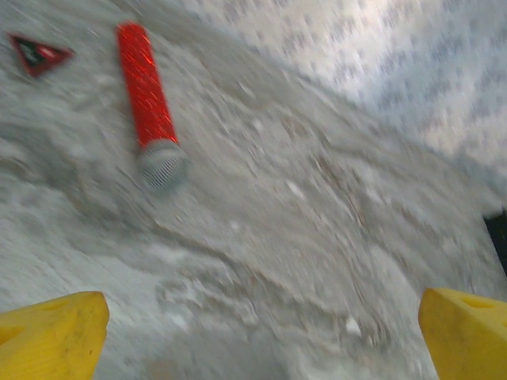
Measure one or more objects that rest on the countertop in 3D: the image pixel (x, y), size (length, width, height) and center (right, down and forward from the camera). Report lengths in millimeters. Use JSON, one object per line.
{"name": "red microphone", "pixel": [164, 165], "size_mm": [223, 41, 49], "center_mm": [-120, -98, 346]}

